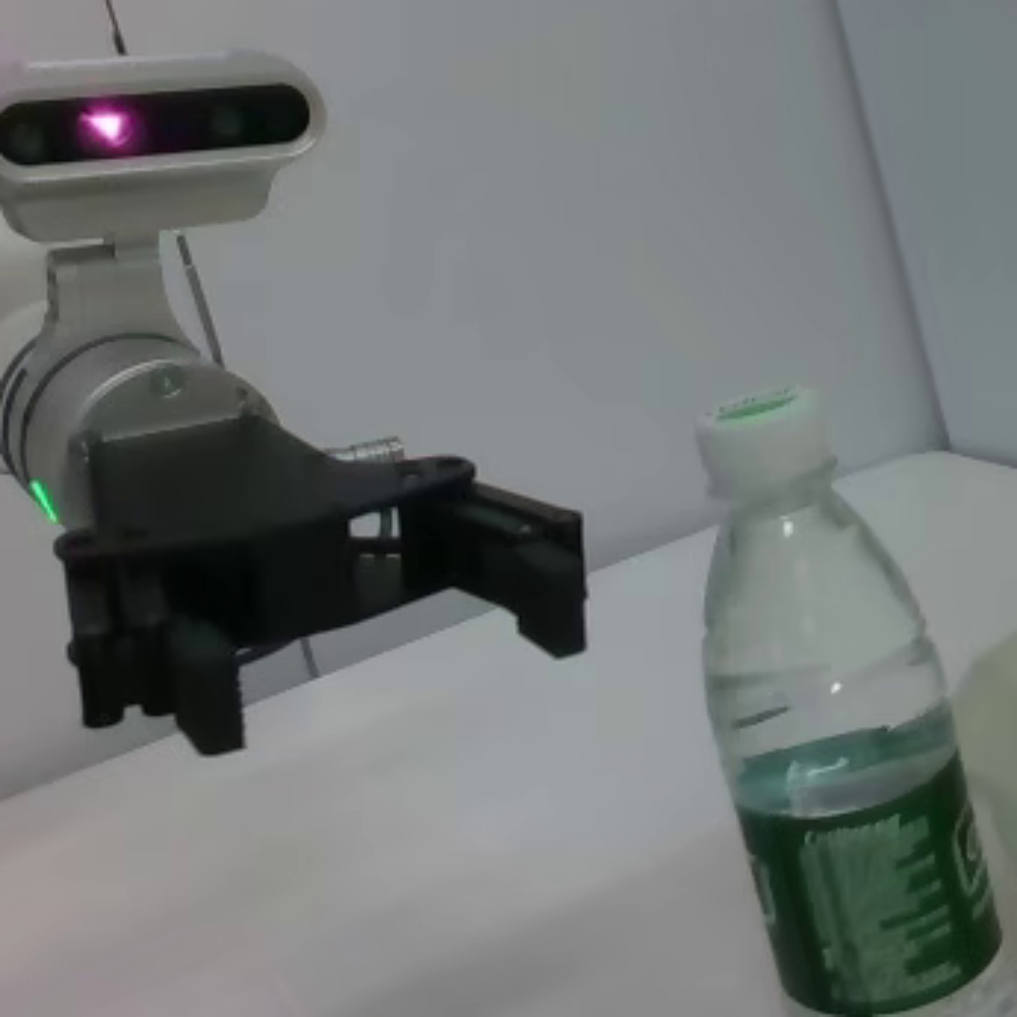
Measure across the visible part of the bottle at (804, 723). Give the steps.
True span: about 5.8 cm
Edge pixels: (716, 743), (943, 692)
Apparent span = sqrt((943 - 716)^2 + (743 - 692)^2) = 233 px
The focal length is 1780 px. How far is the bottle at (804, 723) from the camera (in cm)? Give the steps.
Depth = focal length * true span / apparent span = 1780 * 5.8 / 233 = 44.3 cm
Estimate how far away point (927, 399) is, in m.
1.016
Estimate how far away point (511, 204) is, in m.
0.909
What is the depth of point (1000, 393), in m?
0.945
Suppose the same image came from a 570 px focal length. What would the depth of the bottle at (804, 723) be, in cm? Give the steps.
Depth = focal length * true span / apparent span = 570 * 5.8 / 233 = 14.2 cm
